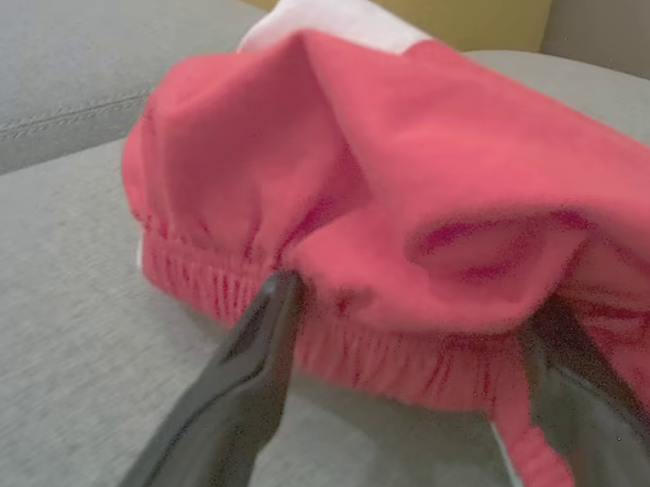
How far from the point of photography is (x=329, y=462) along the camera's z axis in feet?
0.412

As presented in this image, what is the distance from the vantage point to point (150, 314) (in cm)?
16.8

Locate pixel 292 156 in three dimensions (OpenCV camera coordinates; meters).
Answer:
(-0.007, -0.020, 0.126)

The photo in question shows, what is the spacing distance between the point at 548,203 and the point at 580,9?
2.371ft

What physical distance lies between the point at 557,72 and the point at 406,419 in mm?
379

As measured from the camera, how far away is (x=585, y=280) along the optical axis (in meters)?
0.096

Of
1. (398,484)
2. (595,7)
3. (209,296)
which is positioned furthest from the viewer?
(595,7)

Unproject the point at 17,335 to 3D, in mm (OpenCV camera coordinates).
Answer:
(-85, 26, 161)

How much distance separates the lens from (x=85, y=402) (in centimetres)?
14.1

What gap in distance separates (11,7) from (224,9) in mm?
188

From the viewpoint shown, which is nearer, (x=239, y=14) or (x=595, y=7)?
(x=239, y=14)

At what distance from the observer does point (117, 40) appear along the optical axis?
0.471m

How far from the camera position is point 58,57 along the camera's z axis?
438mm

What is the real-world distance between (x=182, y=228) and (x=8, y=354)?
59 mm

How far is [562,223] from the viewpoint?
0.298 ft

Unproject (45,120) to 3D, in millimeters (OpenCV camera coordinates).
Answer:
(-191, -85, 399)

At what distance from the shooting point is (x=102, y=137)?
0.423 metres

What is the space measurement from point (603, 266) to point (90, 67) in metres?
0.436

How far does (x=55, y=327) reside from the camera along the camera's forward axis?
0.164 m

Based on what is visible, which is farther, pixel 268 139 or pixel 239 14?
pixel 239 14

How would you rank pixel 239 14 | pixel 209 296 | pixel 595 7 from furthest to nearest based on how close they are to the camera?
pixel 595 7 > pixel 239 14 > pixel 209 296

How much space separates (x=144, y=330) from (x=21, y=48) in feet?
1.217
